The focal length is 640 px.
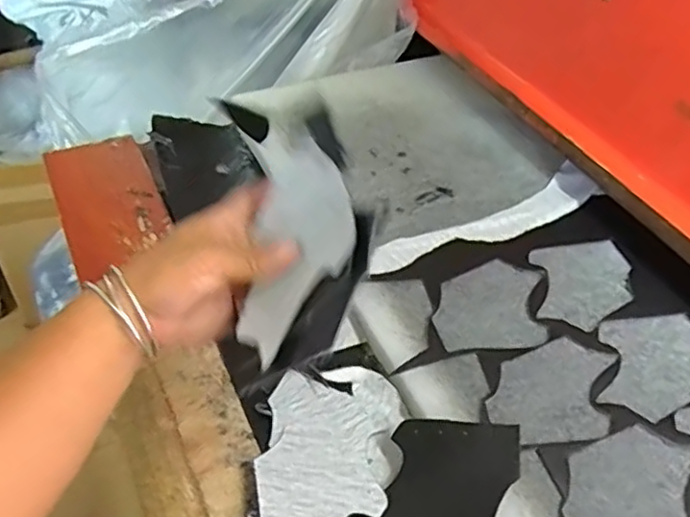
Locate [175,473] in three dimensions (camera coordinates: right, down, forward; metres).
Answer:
(-0.124, 0.158, 0.466)

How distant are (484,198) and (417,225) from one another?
0.095 metres

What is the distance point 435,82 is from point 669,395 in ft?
1.773

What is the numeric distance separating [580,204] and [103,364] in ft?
1.837

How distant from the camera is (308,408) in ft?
1.841

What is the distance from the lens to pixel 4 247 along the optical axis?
1.570m

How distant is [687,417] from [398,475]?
0.830ft

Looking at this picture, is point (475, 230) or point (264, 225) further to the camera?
point (475, 230)

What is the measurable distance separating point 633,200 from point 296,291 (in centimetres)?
44.7

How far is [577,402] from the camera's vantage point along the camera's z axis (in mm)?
554

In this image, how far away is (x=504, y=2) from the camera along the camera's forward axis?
0.782 metres

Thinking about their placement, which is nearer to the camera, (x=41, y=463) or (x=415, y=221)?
(x=41, y=463)

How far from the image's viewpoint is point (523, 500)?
1.596 ft

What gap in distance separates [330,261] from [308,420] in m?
0.235

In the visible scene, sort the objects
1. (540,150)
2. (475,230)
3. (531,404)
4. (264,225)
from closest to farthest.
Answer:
1. (264,225)
2. (531,404)
3. (475,230)
4. (540,150)

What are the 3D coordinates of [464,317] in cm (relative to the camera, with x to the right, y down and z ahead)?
(11.5, 5.7, 61.6)

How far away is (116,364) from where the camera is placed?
1.264 ft

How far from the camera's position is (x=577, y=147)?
0.713 metres

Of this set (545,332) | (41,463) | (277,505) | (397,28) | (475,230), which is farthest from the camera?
(397,28)

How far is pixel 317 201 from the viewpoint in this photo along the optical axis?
38.9cm

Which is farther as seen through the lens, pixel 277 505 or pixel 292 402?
pixel 292 402

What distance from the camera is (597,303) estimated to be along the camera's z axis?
2.068 feet

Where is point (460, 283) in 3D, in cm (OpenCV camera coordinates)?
(11.6, 2.6, 64.6)
